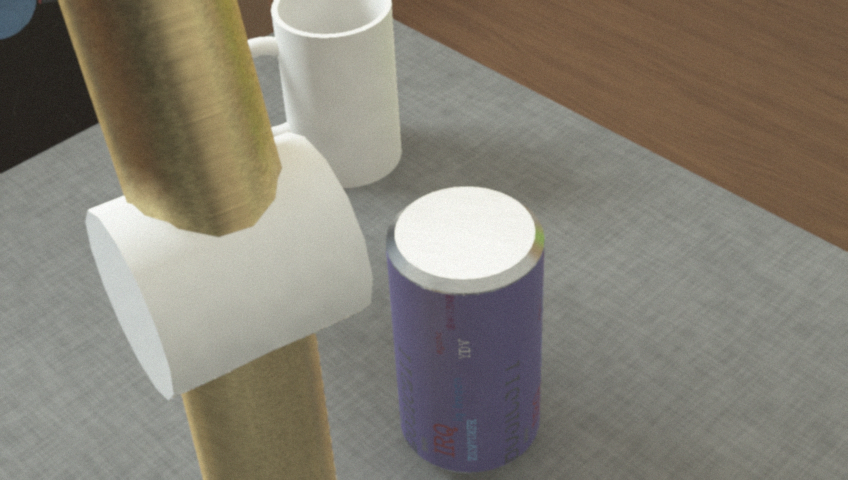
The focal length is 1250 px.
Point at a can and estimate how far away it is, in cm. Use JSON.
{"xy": [467, 326], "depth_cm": 50.9}
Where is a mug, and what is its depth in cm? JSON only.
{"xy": [339, 82], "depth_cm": 68.9}
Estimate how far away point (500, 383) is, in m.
0.54
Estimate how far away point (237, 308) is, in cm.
37.2
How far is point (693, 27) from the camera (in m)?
2.30
